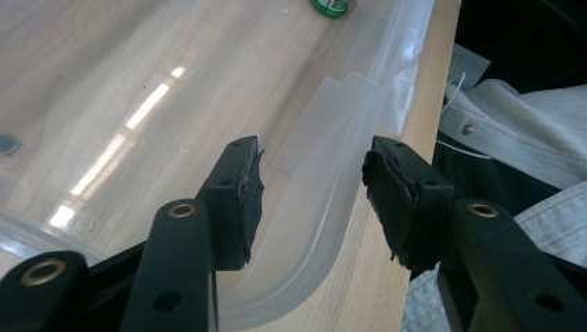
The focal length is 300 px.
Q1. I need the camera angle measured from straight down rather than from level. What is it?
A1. 30°

